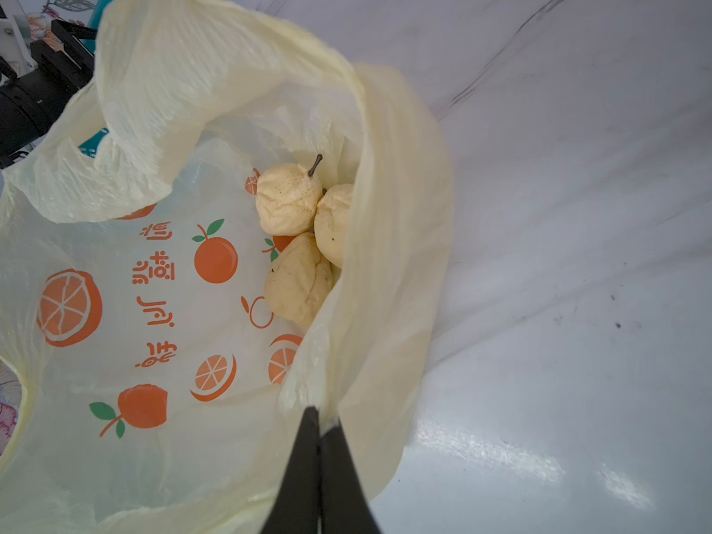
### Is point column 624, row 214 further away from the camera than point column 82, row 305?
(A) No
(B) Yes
B

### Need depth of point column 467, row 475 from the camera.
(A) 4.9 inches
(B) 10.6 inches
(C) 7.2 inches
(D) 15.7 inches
B

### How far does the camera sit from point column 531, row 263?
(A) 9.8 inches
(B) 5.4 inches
A

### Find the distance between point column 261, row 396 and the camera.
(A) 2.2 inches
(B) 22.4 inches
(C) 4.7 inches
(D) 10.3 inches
D

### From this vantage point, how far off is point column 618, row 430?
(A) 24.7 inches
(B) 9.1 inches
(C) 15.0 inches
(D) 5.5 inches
B

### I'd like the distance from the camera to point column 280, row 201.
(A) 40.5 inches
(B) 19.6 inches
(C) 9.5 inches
C

